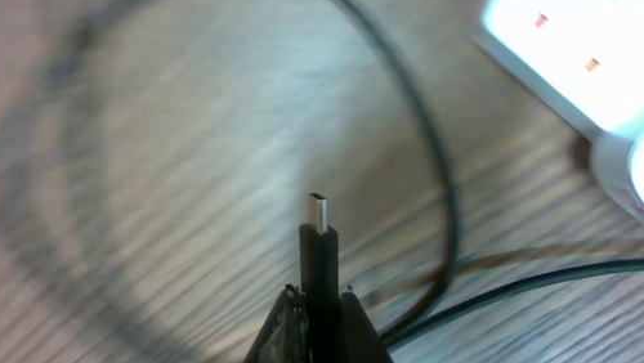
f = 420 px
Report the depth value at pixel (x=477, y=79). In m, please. It's 0.166 m away.
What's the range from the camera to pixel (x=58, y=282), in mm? About 200 mm.
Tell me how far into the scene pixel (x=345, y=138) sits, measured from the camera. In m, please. About 0.176 m from the camera.
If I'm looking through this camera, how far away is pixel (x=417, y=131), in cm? I'd say 17.2 cm.
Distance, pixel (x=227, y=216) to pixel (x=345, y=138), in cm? Approximately 6.3 cm.
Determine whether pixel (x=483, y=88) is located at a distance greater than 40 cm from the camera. No
